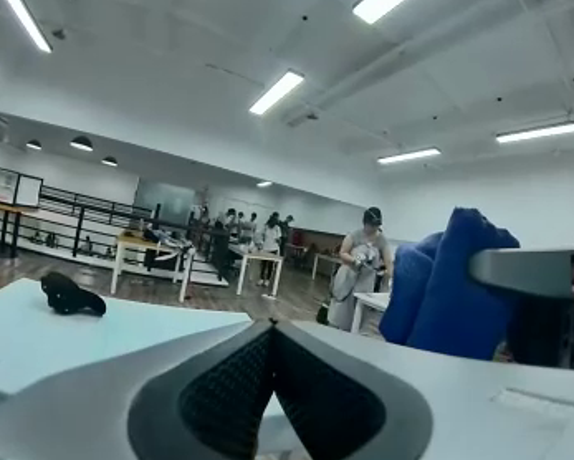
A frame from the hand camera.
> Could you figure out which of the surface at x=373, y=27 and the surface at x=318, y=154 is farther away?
The surface at x=318, y=154.
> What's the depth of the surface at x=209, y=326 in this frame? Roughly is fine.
1.1 m.
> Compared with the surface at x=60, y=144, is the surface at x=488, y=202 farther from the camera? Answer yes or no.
No.
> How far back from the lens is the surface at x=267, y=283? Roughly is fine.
5.4 m.
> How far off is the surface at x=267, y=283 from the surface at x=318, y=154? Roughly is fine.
3.0 m.
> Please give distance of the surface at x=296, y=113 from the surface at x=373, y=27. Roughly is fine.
2.4 m.
